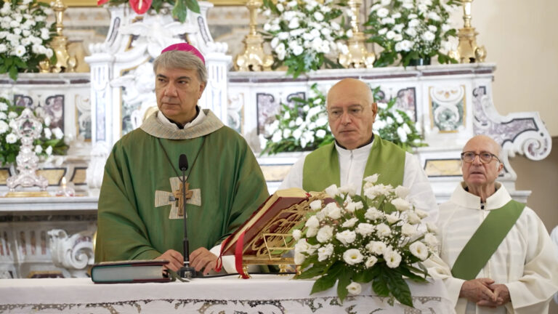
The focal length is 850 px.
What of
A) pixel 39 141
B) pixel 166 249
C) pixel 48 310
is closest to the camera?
pixel 48 310

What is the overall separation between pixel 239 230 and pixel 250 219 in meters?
0.07

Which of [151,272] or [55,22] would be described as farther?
[55,22]

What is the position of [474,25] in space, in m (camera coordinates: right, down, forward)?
(1.96, -1.32, 8.52)

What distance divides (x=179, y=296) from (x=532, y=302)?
2116 mm

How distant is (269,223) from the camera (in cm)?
332

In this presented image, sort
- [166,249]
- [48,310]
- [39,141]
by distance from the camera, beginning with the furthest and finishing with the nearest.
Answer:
1. [39,141]
2. [166,249]
3. [48,310]

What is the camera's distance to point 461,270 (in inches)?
180

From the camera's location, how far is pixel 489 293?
4324 mm

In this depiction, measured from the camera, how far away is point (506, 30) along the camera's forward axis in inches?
335

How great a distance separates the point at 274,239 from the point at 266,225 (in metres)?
0.13

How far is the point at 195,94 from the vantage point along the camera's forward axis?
411cm

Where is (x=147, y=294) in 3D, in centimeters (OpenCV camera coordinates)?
(-47, 49, 302)

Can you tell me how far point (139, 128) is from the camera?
14.2 ft

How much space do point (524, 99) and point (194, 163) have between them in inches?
202

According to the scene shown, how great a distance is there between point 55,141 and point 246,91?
1.67 m

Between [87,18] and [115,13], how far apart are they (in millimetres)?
1296

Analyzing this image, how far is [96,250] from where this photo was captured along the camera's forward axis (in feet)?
13.3

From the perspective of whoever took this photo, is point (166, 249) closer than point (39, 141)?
Yes

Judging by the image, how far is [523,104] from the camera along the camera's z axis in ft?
27.5

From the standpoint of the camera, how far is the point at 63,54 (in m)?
7.59

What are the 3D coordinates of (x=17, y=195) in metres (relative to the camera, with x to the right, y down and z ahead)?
(-2.00, 0.30, 6.48)

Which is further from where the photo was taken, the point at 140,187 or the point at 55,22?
the point at 55,22
